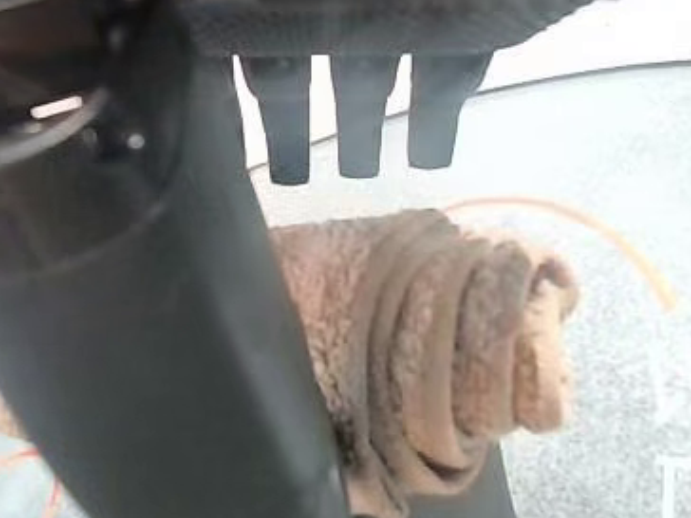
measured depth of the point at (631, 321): 0.170m.
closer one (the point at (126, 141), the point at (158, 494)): The point at (126, 141).
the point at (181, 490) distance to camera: 0.077m.
